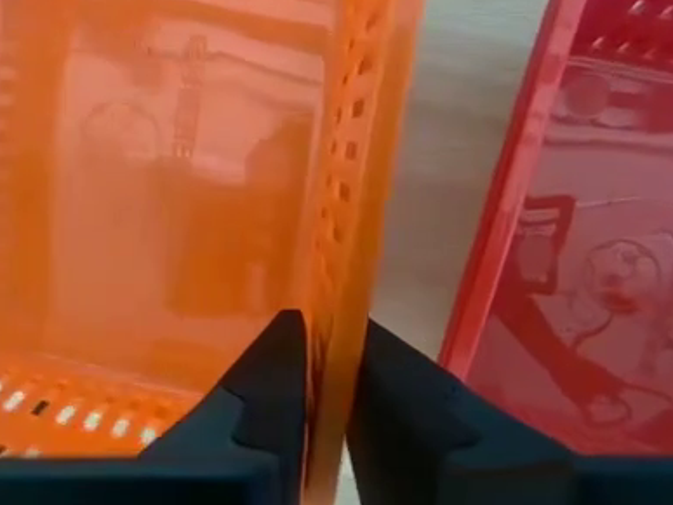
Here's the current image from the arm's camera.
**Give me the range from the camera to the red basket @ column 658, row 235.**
20.1 cm

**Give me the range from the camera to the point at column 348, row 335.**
8.3 cm

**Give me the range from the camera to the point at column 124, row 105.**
18.3 cm

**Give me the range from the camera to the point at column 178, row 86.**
18.2 cm

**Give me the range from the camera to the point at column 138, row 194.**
18.9 cm

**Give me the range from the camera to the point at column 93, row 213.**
19.0 cm

